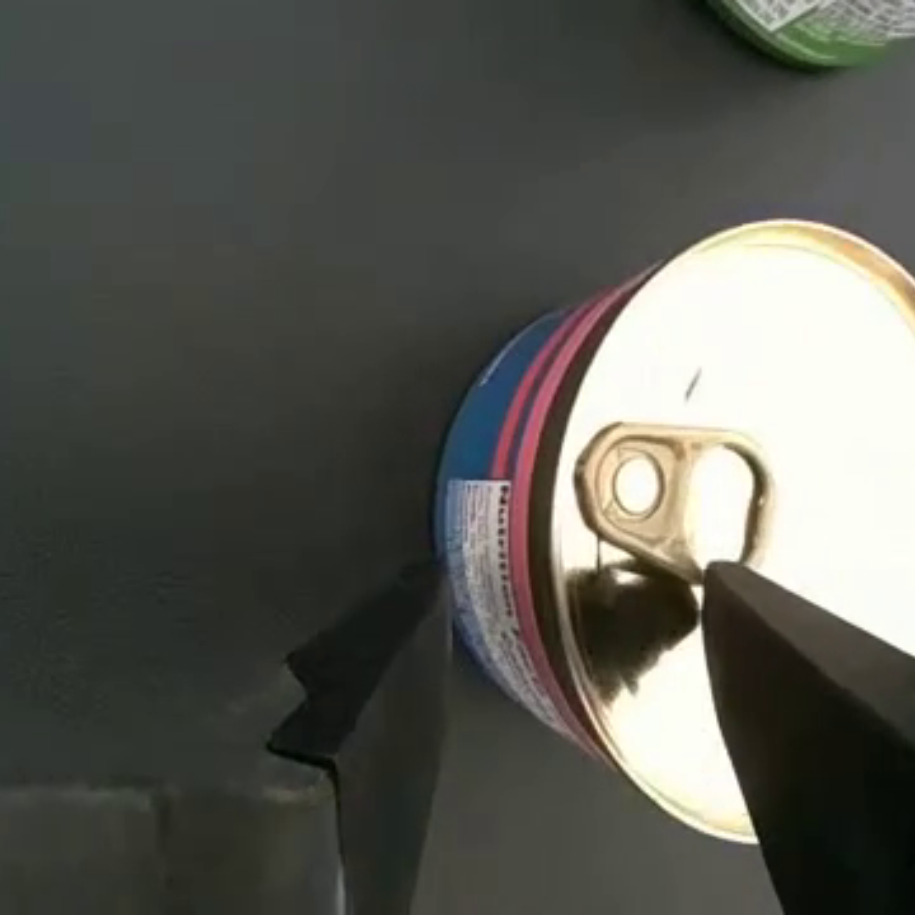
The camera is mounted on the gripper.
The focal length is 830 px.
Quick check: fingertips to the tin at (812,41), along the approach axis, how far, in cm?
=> 8.3 centimeters.
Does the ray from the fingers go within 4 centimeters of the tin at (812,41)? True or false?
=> false
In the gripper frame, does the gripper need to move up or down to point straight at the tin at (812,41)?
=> The gripper should go up.
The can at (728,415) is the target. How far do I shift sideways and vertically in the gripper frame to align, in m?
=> Shift 0.020 meters right and 0.024 meters up.
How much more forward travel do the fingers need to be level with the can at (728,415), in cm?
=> About 0.9 centimeters, forward only.
